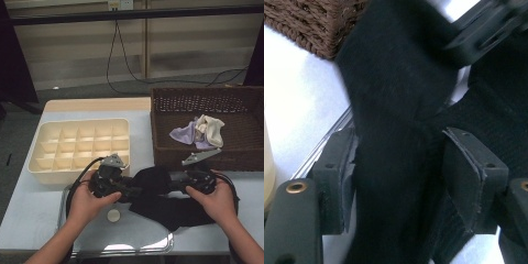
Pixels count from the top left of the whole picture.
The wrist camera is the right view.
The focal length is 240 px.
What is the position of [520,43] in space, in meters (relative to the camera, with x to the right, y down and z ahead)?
(0.118, -0.084, 0.236)

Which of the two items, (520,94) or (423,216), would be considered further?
(520,94)

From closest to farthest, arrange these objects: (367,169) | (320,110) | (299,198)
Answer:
(299,198), (367,169), (320,110)

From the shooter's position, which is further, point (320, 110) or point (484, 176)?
point (320, 110)

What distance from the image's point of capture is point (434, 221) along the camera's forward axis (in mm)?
100

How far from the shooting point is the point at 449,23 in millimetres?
146

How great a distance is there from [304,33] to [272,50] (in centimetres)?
2.7

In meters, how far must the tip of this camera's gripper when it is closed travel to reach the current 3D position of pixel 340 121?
0.057

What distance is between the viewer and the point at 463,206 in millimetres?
83

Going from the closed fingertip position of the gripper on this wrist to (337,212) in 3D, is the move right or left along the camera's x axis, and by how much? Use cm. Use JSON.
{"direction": "left", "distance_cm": 1.8}

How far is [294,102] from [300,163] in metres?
0.043

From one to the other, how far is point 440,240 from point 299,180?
0.072m

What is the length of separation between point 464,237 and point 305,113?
0.380 feet

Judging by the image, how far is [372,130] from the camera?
97 mm

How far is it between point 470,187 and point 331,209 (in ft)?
0.145

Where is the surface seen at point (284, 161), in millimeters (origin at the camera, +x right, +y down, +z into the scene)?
(-64, 17, 133)

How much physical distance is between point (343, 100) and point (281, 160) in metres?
0.058

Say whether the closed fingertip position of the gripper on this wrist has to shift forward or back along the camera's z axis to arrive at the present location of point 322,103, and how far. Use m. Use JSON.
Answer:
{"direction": "forward", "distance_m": 0.044}

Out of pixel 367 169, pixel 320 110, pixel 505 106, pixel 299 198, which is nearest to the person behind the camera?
pixel 299 198

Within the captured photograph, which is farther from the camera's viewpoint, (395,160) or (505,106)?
(505,106)

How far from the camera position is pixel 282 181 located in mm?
127

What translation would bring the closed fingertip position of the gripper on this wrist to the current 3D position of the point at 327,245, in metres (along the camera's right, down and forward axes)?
(-0.034, 0.048, 0.000)

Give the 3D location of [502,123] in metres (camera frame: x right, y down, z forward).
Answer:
(0.076, -0.006, 0.179)

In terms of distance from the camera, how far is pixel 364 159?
91 mm

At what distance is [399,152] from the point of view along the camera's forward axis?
0.095 m

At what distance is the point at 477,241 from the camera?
0.472 ft

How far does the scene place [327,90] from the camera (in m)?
0.165
